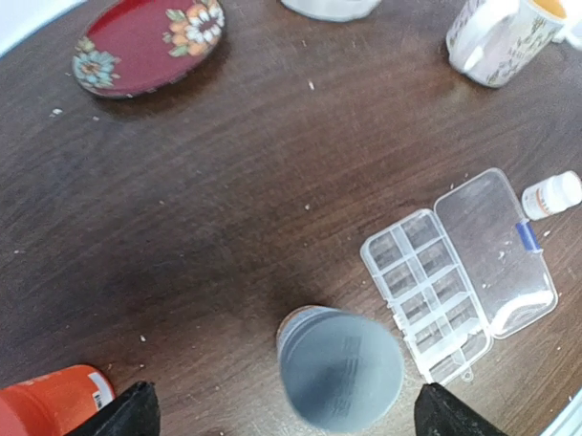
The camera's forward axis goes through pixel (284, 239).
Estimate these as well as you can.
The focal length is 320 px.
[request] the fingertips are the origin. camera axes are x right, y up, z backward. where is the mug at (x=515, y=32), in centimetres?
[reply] [20.1, 23.4, -9.9]
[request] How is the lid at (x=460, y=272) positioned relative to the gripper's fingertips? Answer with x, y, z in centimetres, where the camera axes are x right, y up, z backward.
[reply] [14.4, 2.6, -14.6]
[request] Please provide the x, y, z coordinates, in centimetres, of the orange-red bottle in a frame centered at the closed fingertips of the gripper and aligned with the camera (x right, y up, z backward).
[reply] [-13.5, -4.9, -5.8]
